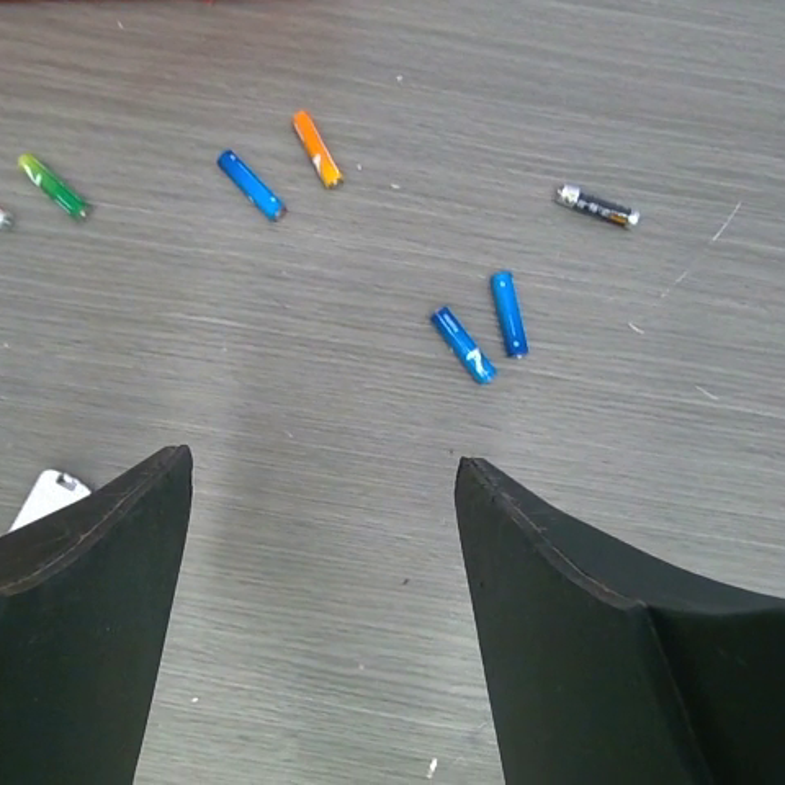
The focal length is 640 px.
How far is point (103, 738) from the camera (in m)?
0.095
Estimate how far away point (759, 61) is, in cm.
35.5
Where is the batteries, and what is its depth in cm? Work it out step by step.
Location: (251, 183)
Opposite edges: (219, 154), (281, 215)
Size in pixels = sqrt((281 - 219)^2 + (215 - 154)^2) = 87 px
Actual size: about 4.5 cm
Distance from the camera = focal length * actual size / size in pixels = 640 * 4.5 / 87 = 33.1 cm
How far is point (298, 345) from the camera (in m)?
0.316
